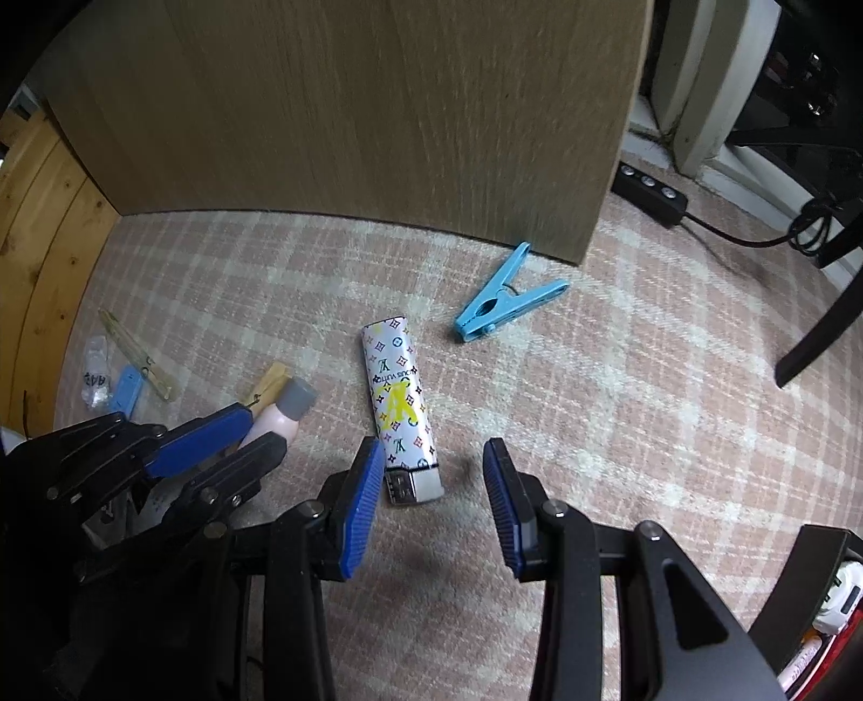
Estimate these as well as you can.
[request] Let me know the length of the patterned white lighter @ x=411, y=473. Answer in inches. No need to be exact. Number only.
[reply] 3
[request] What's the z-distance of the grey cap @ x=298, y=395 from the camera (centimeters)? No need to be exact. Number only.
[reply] 14
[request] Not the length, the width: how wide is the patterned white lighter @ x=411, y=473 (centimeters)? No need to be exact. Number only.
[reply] 2
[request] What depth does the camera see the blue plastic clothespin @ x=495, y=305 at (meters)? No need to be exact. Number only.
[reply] 0.14
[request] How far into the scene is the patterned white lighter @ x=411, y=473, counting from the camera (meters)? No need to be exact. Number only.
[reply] 0.13
